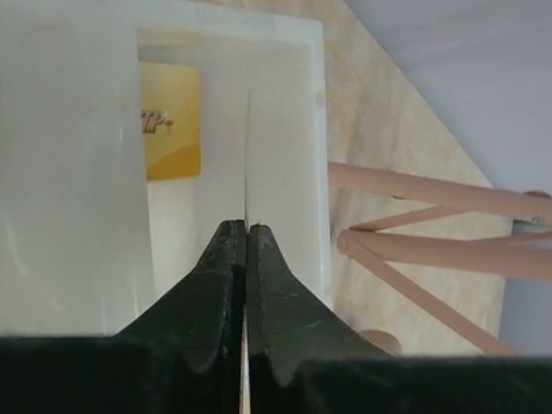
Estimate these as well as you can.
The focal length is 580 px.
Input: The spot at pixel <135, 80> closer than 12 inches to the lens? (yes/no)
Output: Yes
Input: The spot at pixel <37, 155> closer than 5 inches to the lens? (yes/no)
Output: No
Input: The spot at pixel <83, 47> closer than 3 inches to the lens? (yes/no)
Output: No
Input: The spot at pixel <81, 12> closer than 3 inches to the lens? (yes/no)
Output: No
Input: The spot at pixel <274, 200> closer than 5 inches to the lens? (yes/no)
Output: No
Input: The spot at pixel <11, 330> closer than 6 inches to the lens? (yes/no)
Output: No
